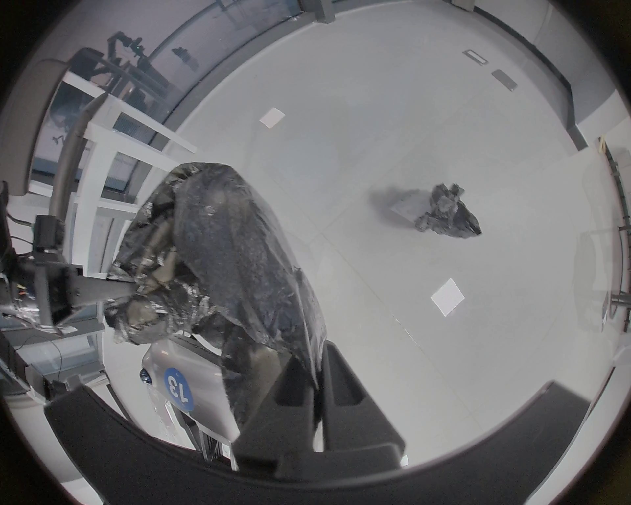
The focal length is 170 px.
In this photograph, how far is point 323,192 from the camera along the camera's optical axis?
1.329 ft

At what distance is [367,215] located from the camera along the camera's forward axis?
37.9 cm

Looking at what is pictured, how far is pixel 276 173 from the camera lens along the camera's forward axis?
43.7cm

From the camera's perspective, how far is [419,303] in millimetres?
347

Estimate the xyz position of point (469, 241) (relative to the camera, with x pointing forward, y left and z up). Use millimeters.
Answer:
(311, -367, 27)

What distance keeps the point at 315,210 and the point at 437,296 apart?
36.0 centimetres

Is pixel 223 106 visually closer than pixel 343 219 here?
No

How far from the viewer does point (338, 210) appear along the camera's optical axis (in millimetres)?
398

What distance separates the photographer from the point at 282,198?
43.2 centimetres

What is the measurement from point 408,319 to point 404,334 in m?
0.04

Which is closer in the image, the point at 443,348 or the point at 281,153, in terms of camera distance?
the point at 443,348

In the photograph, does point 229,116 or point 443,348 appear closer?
point 443,348

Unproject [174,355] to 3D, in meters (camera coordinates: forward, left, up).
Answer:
(0.259, 0.297, -0.218)

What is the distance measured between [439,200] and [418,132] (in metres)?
0.26

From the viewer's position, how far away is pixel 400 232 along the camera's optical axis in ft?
1.18

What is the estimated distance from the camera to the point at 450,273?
32.6cm

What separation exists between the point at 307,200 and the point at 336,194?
0.07 m

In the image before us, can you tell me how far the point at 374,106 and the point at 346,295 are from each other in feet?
1.69

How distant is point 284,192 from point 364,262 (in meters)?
0.27

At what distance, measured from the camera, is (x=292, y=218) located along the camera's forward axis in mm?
428

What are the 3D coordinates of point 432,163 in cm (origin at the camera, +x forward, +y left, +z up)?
(33.0, -29.0, 21.9)
